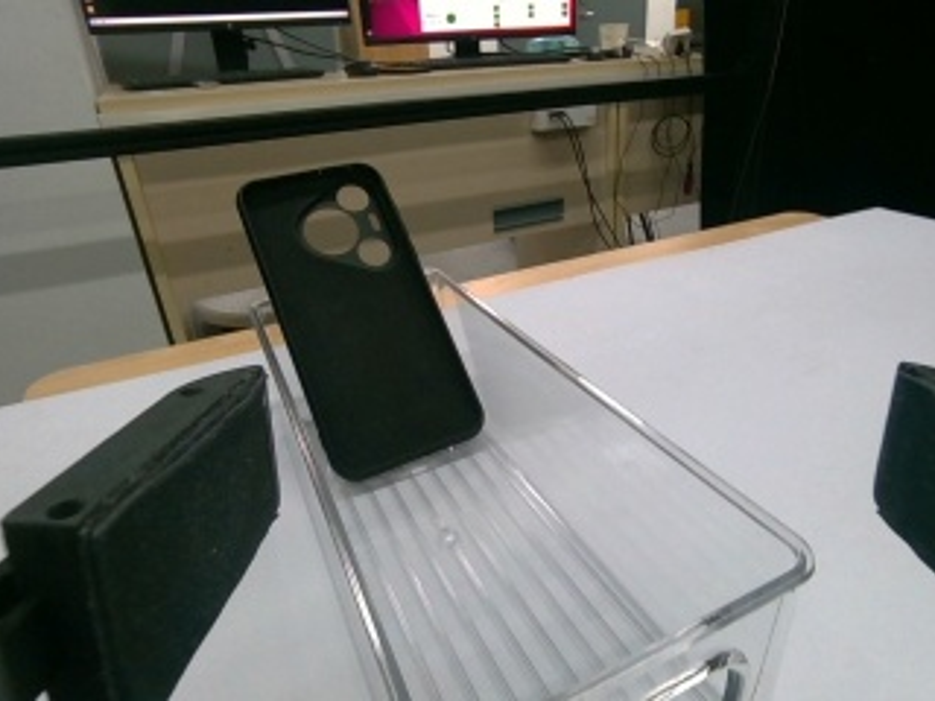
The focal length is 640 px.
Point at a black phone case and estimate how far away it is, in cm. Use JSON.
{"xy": [375, 354], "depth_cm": 31.8}
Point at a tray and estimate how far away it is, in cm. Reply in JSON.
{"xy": [568, 571], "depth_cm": 24.4}
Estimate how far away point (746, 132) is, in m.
1.512
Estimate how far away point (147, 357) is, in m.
0.481
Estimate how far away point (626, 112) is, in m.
1.722
